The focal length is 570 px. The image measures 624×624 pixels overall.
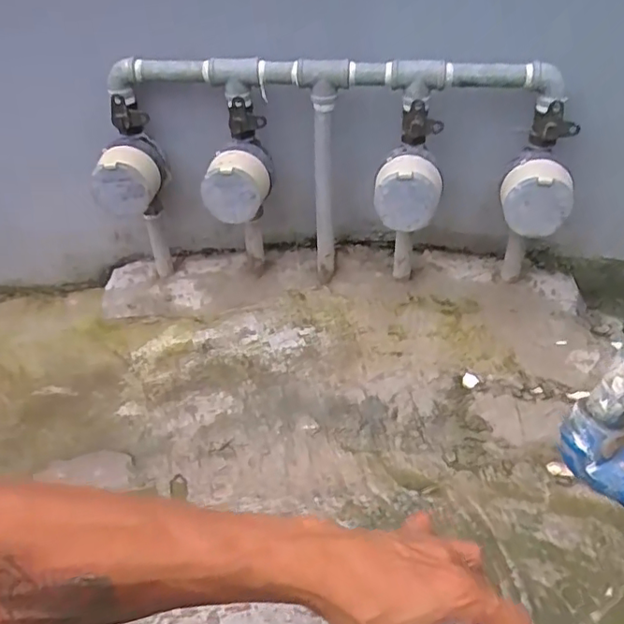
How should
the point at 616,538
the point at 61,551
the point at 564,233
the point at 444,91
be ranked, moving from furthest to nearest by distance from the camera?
the point at 564,233 → the point at 444,91 → the point at 616,538 → the point at 61,551

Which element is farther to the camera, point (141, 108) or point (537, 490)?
point (141, 108)

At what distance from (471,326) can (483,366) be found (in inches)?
3.29

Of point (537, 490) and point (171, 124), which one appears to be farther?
point (171, 124)

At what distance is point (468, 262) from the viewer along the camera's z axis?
35.86 inches

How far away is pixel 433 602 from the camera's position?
0.32m

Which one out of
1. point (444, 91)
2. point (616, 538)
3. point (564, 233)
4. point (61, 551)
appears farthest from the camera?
point (564, 233)

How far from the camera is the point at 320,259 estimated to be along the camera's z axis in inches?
35.80

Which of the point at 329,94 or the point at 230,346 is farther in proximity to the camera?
the point at 230,346

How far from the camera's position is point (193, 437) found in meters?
0.76

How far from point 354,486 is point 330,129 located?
478 millimetres

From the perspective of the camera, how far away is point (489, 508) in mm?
674

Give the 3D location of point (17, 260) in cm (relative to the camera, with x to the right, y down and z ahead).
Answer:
(-54.1, -9.4, 104.3)

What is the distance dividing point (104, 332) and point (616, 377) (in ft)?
2.77

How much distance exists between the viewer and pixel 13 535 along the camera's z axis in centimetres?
27.0

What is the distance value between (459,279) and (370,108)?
0.30 metres

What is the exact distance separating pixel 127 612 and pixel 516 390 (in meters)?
0.57

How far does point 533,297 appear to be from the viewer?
86.4 centimetres

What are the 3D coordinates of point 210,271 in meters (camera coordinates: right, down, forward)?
(-0.175, -0.069, 0.975)

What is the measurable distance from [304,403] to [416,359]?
16.8 cm

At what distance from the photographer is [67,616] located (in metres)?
0.28

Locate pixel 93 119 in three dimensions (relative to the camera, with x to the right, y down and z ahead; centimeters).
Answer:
(-31.1, -27.4, 80.7)

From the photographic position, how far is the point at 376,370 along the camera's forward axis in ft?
2.59
